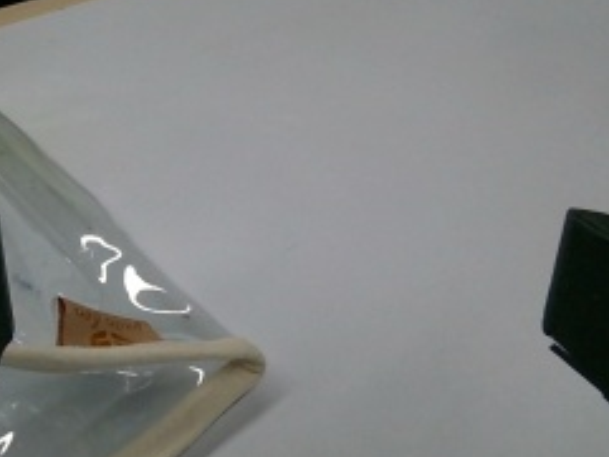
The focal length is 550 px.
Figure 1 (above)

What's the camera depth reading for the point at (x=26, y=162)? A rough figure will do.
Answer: 23 centimetres
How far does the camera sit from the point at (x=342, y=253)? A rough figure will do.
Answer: 21 centimetres
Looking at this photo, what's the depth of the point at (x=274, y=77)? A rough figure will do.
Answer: 32 centimetres
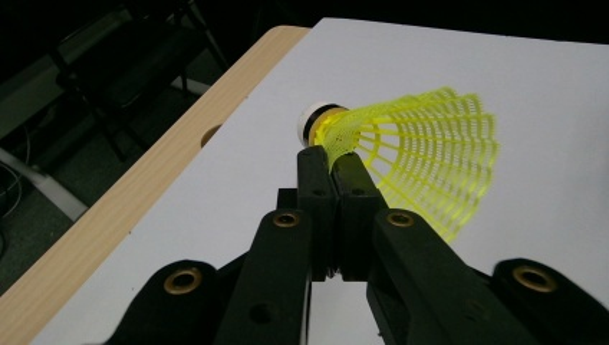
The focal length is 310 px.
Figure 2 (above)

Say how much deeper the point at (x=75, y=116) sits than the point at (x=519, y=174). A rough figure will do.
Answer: 139 centimetres
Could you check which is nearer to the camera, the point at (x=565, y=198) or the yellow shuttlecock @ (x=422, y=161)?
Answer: The yellow shuttlecock @ (x=422, y=161)
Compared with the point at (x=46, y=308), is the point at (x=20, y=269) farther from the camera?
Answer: Yep
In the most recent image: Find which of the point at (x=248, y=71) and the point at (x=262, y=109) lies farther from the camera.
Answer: The point at (x=248, y=71)
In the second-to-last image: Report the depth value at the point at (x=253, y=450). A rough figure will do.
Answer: 14 centimetres
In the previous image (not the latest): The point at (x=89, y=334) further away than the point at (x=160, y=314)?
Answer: Nope
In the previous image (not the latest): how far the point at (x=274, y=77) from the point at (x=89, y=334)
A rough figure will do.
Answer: 22 centimetres
